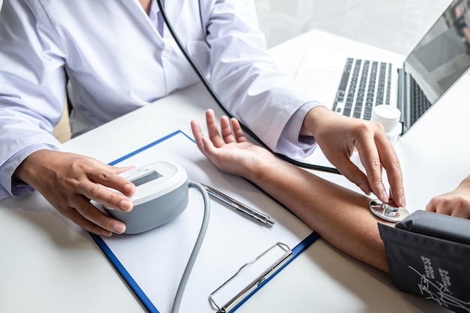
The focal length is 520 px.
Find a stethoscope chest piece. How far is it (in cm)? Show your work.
Location: (387, 211)
Edge pixels: (369, 205), (405, 217)
Size in the image = √((405 − 369)² + (217 − 205)²) = 38 px
True size ≈ 5.0 cm
Depth = focal length × true size ÷ size in the image = 520 × 5.0 ÷ 38 = 68.4 cm
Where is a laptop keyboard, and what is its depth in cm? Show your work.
Location: (363, 88)
Edge pixels: (342, 114), (382, 62)
Size in the image = √((382 − 342)² + (114 − 62)²) = 66 px
True size ≈ 12.0 cm
Depth = focal length × true size ÷ size in the image = 520 × 12.0 ÷ 66 = 94.5 cm
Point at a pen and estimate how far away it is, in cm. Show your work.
Location: (239, 206)
Edge pixels: (201, 184), (272, 224)
Size in the image = √((272 − 201)² + (224 − 184)²) = 81 px
True size ≈ 11.0 cm
Depth = focal length × true size ÷ size in the image = 520 × 11.0 ÷ 81 = 70.6 cm
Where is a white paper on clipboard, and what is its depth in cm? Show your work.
Location: (182, 231)
Edge pixels: (130, 275), (263, 194)
Size in the image = √((263 − 130)² + (275 − 194)²) = 156 px
True size ≈ 19.8 cm
Depth = focal length × true size ÷ size in the image = 520 × 19.8 ÷ 156 = 66.0 cm
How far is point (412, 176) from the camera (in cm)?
77.3
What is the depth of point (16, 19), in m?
0.77
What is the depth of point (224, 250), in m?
0.65
